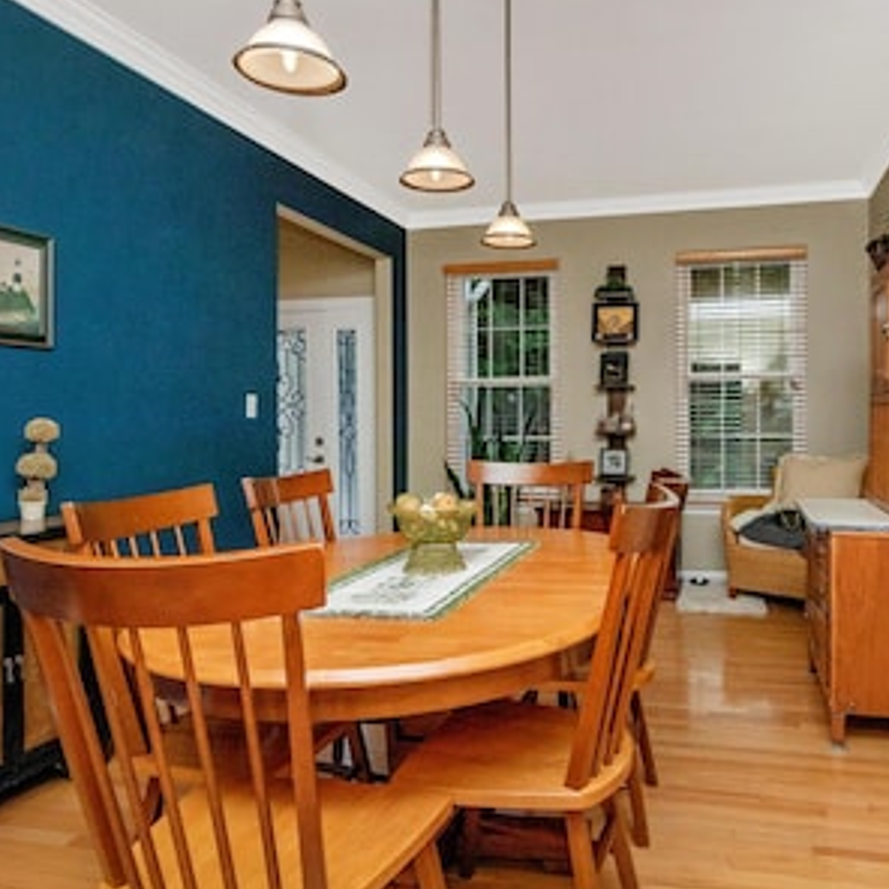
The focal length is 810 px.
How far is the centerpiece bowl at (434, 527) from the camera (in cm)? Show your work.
Endpoints: (392, 516), (475, 516)
Physical size ≈ 21.3 cm
Apparent size = 475 - 392 = 83 px
Distance = focal length * physical size / apparent size = 810 * 21.3 / 83 = 207.9 cm
